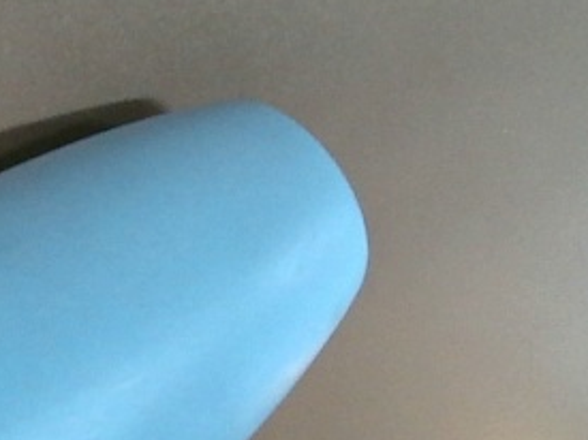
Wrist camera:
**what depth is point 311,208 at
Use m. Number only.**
0.155

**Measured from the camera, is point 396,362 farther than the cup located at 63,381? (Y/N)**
Y

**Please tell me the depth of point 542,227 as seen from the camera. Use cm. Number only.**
31.0

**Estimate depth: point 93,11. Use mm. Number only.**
169

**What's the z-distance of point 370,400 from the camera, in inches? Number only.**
11.1

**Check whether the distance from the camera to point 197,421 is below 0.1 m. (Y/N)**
N

